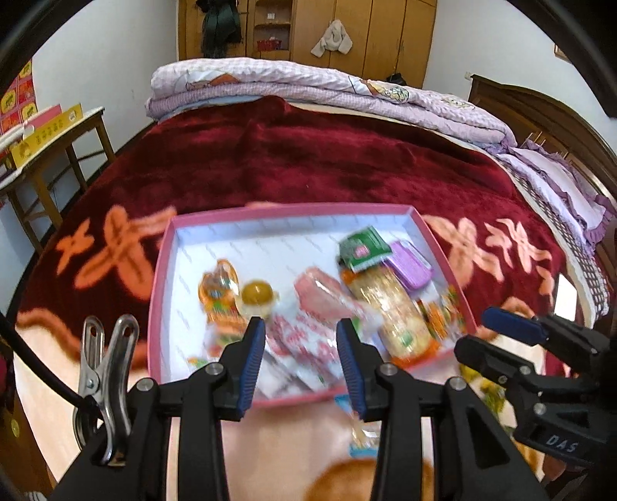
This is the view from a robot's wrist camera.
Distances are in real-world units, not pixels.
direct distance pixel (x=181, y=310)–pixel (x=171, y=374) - 5.8 centimetres
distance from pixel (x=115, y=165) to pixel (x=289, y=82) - 67.7 centimetres
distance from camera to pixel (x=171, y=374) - 15.5 centimetres
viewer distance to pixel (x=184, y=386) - 6.9 centimetres
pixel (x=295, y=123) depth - 52.1 centimetres
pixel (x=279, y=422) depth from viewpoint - 14.8 centimetres
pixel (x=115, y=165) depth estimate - 38.6 centimetres
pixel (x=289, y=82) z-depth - 70.0 centimetres
